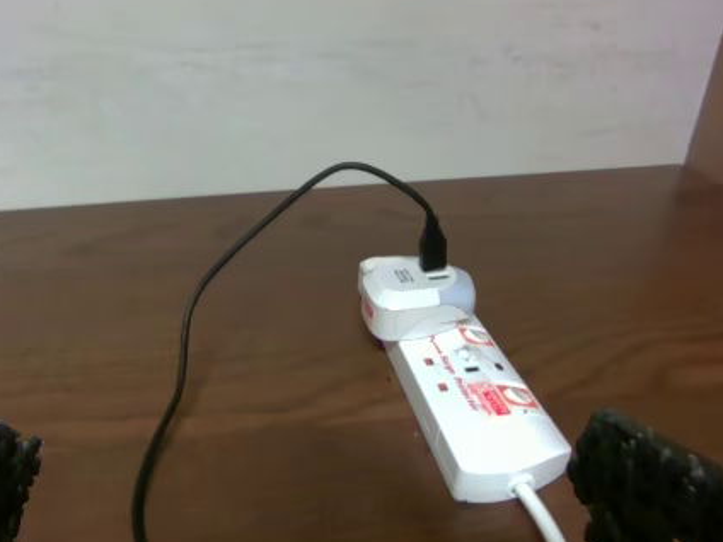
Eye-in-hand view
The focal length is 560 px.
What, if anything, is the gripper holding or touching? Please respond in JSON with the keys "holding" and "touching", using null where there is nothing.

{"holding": null, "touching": null}

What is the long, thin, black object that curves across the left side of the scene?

A black cable

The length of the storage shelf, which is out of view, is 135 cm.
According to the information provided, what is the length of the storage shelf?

The storage shelf is 135 cm long.

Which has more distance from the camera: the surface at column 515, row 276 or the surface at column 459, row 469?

the surface at column 515, row 276

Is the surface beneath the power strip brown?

Yes, it is brown.

